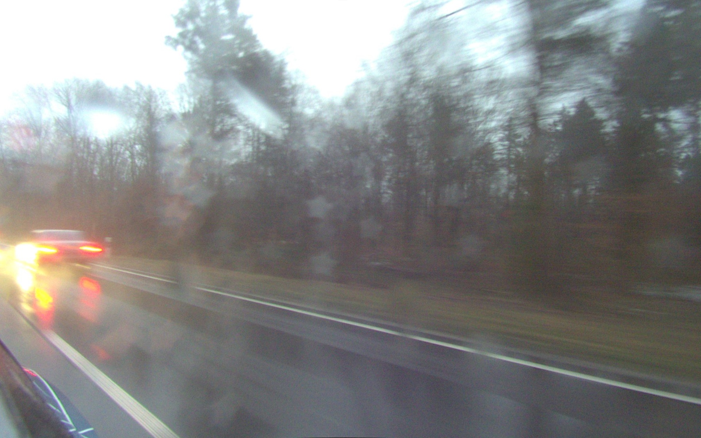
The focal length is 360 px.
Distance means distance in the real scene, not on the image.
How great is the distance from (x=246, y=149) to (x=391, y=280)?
67.1 feet

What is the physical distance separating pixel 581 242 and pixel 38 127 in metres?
79.1

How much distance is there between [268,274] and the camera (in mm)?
15502

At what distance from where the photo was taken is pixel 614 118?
27.7 ft

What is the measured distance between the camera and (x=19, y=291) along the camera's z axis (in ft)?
28.0

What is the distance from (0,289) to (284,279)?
8177 mm

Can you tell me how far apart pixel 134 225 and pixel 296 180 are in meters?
13.2

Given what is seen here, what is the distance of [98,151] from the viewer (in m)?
54.1

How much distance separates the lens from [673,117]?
25.2 feet

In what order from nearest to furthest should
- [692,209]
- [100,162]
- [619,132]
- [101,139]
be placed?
[619,132] → [692,209] → [100,162] → [101,139]

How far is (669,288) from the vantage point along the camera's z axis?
48.1ft

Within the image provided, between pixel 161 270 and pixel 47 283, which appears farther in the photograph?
pixel 161 270

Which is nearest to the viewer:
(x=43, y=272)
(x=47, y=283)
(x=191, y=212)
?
(x=47, y=283)

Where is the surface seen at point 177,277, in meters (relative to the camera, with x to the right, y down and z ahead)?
(-5.35, 1.86, 11.65)

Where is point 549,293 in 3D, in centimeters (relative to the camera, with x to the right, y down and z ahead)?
(575, 207, 1024)

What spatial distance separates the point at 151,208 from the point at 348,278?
81.5 feet

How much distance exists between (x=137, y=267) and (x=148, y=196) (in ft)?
64.5

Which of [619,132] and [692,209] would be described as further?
[692,209]

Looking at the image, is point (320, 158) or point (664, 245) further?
point (320, 158)

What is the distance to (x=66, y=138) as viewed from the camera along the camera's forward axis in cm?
5420

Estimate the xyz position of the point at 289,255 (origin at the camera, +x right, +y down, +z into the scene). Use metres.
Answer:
(-2.75, 1.83, 18.07)

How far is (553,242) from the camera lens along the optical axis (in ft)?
34.1

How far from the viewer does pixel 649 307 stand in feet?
35.8
